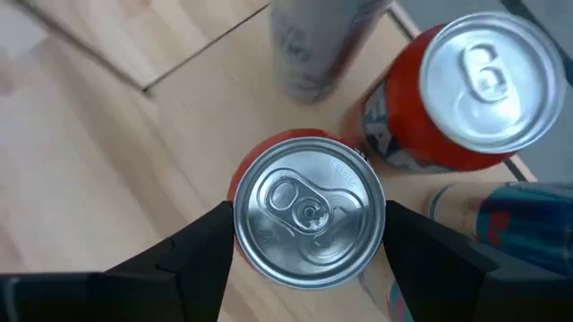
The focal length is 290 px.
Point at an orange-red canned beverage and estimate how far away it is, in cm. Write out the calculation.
Position in the image: (464, 103)
Edge pixels: (405, 49), (519, 148)
Span in pixels = √((519 − 405)² + (148 − 49)²) = 151 px
Actual span ≈ 5.6 cm
Distance = focal length × actual span / span in pixels = 290 × 5.6 / 151 = 10.8 cm
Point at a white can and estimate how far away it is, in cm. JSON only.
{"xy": [320, 28], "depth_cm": 12.0}
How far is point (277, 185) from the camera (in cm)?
10.0
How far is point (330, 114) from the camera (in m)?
0.23
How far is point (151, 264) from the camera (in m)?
0.06
